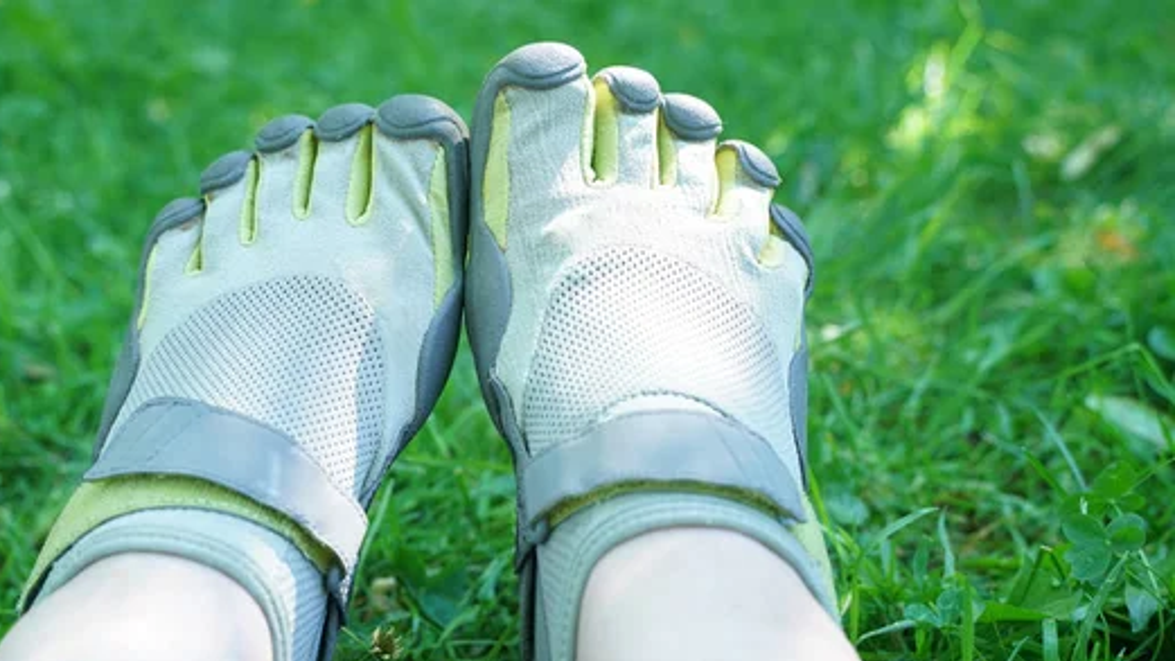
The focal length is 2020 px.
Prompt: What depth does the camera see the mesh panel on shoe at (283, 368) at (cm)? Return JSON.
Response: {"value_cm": 56.1}

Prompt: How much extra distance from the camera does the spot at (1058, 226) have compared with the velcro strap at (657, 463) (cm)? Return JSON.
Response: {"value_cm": 25.1}

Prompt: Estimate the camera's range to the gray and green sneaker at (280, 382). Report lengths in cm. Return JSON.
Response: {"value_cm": 55.7}

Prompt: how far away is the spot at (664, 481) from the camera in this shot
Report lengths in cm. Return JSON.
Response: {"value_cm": 49.6}

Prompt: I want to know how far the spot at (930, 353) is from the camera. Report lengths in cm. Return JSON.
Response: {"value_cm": 69.4}

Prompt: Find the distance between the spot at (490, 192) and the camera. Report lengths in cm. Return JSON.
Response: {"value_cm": 61.6}

